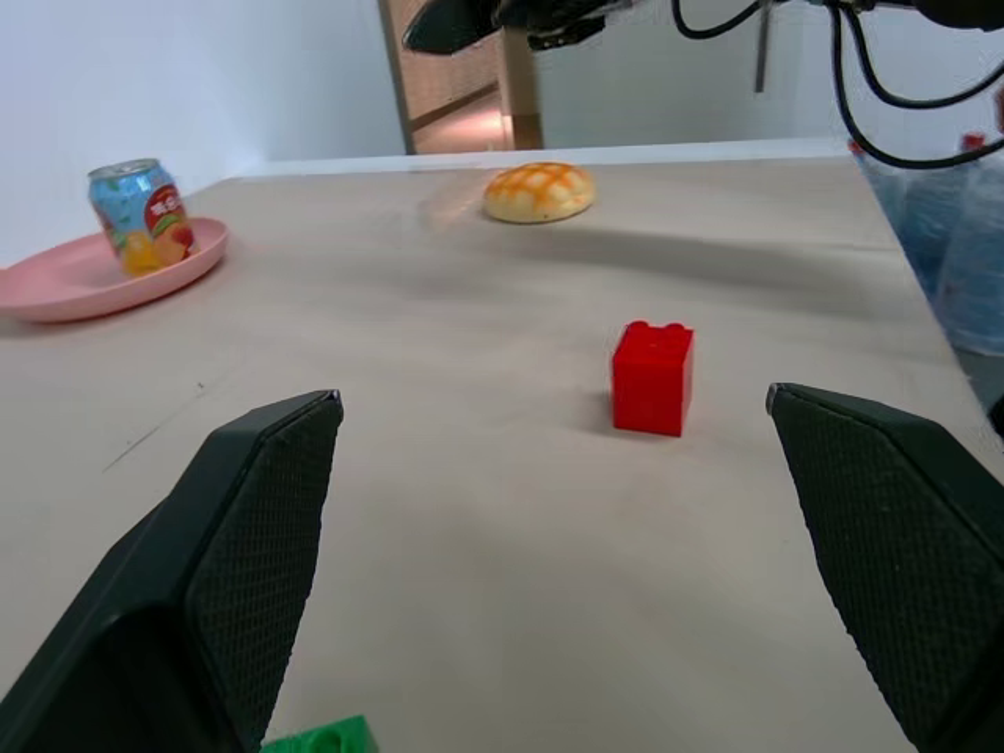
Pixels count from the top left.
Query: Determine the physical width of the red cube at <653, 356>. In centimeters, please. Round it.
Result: Just about 3 centimeters.
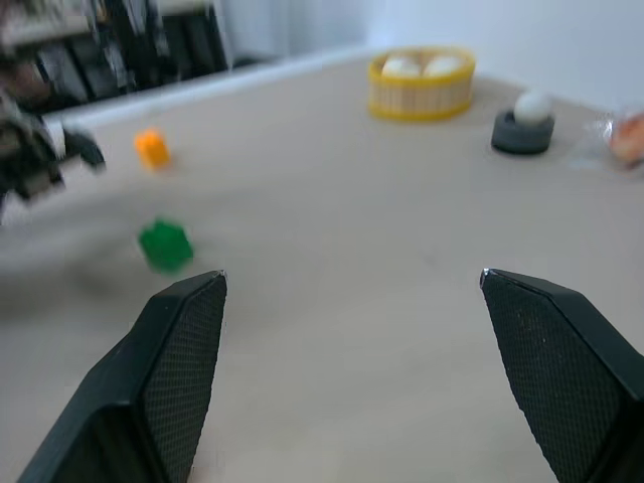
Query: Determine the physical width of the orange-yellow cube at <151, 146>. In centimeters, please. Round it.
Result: Just about 4 centimeters.
